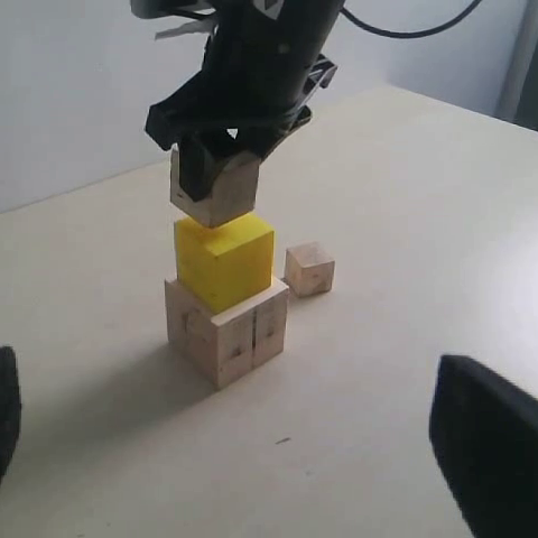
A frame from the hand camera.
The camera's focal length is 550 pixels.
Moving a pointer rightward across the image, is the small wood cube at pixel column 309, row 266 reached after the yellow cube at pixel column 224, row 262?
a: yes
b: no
a
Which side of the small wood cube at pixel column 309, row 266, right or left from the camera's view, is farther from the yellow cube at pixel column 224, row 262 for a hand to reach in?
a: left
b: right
b
